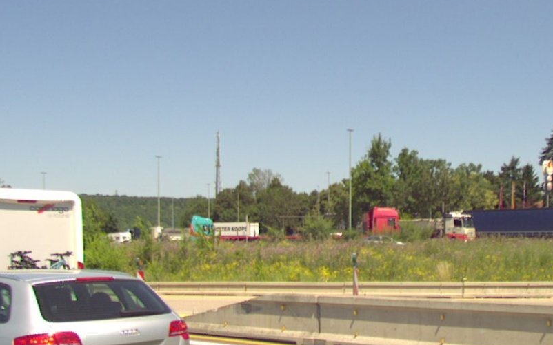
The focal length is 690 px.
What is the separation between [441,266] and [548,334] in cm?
1903

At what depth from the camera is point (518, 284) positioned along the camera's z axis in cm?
2086

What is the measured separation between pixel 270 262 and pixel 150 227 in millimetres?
7307

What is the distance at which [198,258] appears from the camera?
105ft

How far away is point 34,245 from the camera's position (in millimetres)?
12494

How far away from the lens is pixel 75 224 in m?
13.2

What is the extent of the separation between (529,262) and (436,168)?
48.1 meters

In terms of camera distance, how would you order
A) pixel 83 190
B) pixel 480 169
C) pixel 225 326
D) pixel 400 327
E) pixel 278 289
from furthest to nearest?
1. pixel 480 169
2. pixel 278 289
3. pixel 83 190
4. pixel 400 327
5. pixel 225 326

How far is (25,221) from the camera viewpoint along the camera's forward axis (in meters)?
12.4

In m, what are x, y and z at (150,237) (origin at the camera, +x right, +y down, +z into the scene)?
(-6.08, 3.14, 33.61)

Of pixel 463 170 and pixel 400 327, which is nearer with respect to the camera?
pixel 400 327

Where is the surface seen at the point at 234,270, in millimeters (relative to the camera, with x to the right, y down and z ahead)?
(-1820, 4111, 29422)

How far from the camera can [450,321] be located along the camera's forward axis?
8999mm

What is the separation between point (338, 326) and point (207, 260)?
22.0 m

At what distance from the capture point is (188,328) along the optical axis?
211 inches

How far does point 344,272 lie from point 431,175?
4771cm

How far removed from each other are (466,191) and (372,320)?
63.2 metres

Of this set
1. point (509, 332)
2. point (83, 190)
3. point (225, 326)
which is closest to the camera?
point (225, 326)

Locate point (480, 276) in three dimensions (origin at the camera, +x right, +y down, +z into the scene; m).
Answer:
(7.24, 3.56, 23.84)

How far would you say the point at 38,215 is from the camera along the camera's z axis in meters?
12.6

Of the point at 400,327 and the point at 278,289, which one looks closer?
the point at 400,327

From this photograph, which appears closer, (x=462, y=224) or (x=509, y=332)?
(x=509, y=332)

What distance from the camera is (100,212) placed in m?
13.4
